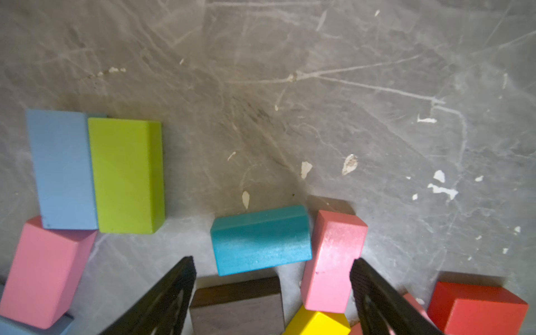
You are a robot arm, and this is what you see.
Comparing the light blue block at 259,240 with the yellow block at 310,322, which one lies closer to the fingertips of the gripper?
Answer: The light blue block.
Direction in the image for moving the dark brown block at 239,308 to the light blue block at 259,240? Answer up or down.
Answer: Up.
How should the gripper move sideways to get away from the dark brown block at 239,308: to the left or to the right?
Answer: Right.
